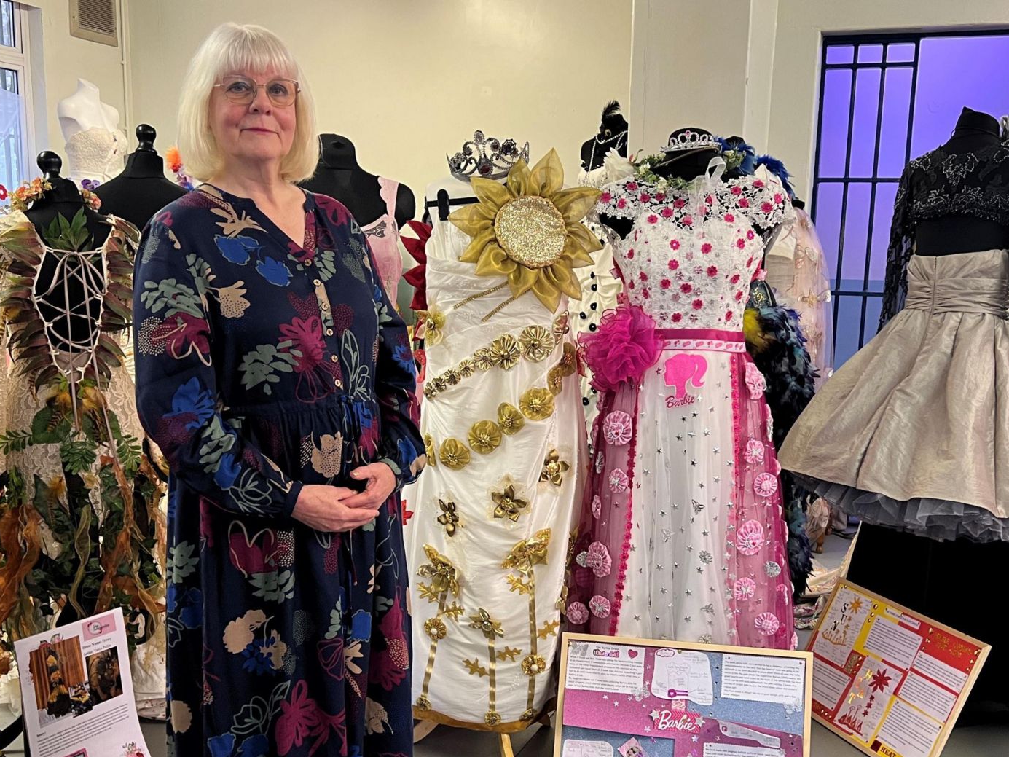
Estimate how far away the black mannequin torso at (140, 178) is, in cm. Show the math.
Edge pixels: (155, 131), (100, 212)
Physical size: about 27.4 cm
Size in pixels = sqrt((155 - 100)^2 + (212 - 131)^2) = 98 px
Focal length: about 910 px
Depth = focal length * physical size / size in pixels = 910 * 27.4 / 98 = 254.4 cm
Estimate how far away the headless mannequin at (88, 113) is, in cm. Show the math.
Edge pixels: (57, 113), (119, 113)
Physical size: about 28.5 cm
Size in pixels = 119 - 57 = 62 px
Depth = focal length * physical size / size in pixels = 910 * 28.5 / 62 = 418.3 cm
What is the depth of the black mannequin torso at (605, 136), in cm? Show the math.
Edge pixels: (615, 100), (584, 171)
Physical size: about 27.3 cm
Size in pixels = sqrt((615 - 584)^2 + (171 - 100)^2) = 77 px
Depth = focal length * physical size / size in pixels = 910 * 27.3 / 77 = 322.6 cm
